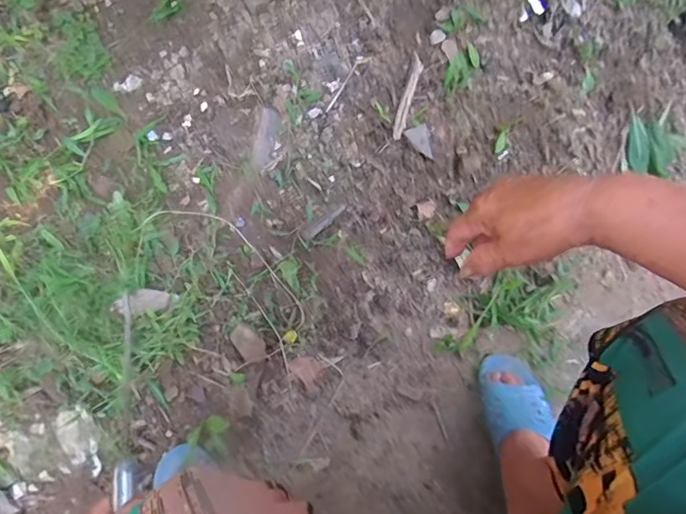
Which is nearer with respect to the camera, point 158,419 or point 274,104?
point 158,419

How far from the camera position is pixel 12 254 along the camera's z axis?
60.0cm

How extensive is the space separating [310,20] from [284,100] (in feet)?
0.41

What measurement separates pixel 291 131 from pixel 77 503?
1.840 feet

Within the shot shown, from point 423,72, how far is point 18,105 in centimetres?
63.6

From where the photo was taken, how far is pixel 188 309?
2.004ft

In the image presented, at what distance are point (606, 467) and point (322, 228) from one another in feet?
1.45

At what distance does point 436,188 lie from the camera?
2.463ft

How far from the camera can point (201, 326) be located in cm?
63.2

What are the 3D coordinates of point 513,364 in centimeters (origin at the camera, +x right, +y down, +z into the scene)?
(23.7, 15.1, 69.5)

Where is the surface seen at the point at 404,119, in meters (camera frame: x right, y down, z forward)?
(0.089, -0.201, 0.717)

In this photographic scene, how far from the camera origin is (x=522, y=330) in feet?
2.41

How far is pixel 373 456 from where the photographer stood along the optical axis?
66.2 cm

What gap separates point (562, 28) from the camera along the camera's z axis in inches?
32.23

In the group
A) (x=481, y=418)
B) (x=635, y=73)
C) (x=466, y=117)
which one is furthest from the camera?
(x=635, y=73)

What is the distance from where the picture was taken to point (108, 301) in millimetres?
622

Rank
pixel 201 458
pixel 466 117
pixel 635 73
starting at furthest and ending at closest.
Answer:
pixel 635 73 > pixel 466 117 > pixel 201 458

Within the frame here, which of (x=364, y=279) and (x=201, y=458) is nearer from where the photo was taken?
(x=201, y=458)

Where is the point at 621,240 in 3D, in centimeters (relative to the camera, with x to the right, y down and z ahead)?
(17.7, -1.0, 32.1)

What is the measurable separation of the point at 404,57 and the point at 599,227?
49.5 cm

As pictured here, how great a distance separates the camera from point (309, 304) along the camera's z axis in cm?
69.6

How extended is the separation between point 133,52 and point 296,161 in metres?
0.34
